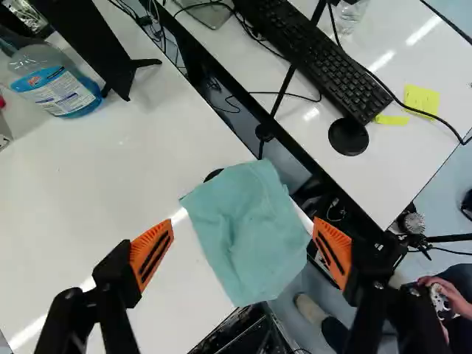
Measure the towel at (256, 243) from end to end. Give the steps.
True size: about 24.7 cm
Opposite edges: (221, 171), (280, 293)
Apparent size = sqrt((280 - 221)^2 + (293 - 171)^2) = 136 px
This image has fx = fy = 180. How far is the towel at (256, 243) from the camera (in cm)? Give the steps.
Depth = focal length * true size / apparent size = 180 * 24.7 / 136 = 32.7 cm
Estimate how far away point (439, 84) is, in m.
0.421
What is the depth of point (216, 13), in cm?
43.1
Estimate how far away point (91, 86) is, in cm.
35.8
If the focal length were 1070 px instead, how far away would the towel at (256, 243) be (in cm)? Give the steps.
Depth = focal length * true size / apparent size = 1070 * 24.7 / 136 = 194.3 cm
